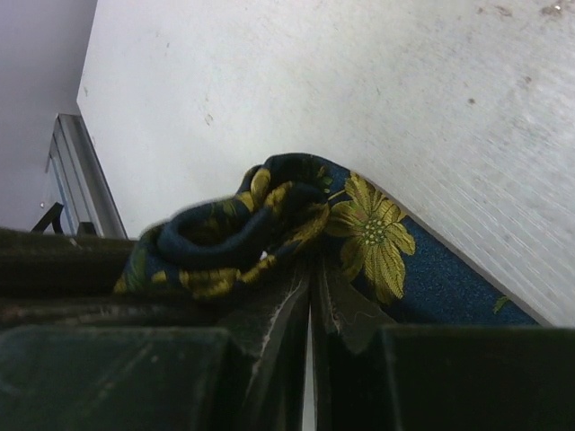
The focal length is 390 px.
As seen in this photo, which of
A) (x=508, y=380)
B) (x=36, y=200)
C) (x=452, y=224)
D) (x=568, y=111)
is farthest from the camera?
(x=36, y=200)

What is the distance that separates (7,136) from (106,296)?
1.713 feet

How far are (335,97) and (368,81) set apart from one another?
17mm

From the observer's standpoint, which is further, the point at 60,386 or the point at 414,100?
the point at 414,100

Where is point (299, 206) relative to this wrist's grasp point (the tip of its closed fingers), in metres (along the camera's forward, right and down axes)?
(-0.025, -0.005, -0.021)

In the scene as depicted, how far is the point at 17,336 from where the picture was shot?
0.114 feet

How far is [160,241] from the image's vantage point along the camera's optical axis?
3.79 inches

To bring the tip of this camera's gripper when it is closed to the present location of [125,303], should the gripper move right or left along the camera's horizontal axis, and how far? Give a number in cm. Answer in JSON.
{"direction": "left", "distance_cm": 4.6}

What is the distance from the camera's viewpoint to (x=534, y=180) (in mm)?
98

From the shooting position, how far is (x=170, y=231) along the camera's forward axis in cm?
9.6

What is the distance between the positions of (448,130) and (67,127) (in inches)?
19.35

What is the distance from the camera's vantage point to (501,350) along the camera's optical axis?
0.102 feet

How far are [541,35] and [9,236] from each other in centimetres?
14.1

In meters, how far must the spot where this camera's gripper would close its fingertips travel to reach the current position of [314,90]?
0.072

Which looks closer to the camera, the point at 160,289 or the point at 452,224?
the point at 160,289

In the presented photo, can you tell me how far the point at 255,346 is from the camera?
0.216ft

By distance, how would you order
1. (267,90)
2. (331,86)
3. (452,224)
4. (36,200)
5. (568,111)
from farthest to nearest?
(36,200) → (267,90) → (331,86) → (452,224) → (568,111)

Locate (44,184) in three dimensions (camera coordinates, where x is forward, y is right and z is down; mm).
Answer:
(566, -337, -43)

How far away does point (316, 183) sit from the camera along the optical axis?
14.3 cm

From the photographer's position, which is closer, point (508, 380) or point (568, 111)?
point (508, 380)

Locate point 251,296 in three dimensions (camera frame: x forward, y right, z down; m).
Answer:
(0.100, -0.009, 0.021)

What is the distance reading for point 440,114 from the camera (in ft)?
0.390

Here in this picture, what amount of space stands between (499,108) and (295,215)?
0.220ft

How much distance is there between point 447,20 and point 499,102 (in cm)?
3.3

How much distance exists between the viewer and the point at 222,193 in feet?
0.710

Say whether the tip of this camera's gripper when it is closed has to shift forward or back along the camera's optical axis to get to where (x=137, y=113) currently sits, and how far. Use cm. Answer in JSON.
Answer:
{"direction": "forward", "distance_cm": 17.0}

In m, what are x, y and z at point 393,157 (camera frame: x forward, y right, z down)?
(0.132, 0.037, -0.020)
